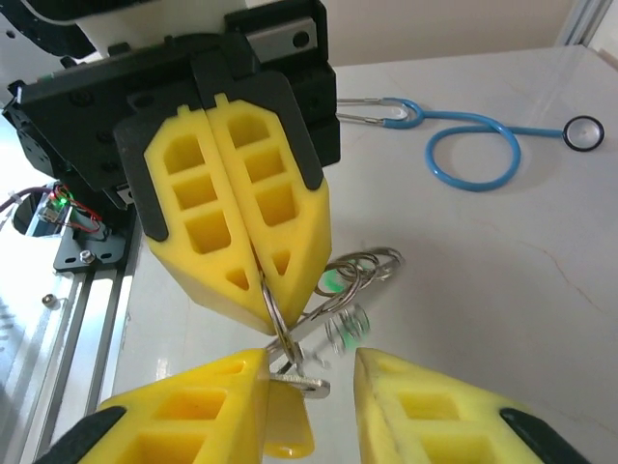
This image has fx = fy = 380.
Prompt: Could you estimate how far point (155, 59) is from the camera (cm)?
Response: 12.0

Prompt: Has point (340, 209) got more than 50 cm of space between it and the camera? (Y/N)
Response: N

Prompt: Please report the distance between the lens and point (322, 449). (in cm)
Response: 27.2

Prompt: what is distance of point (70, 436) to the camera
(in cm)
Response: 5.6

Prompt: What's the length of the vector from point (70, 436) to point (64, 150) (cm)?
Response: 10.0

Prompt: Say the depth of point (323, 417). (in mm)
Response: 286

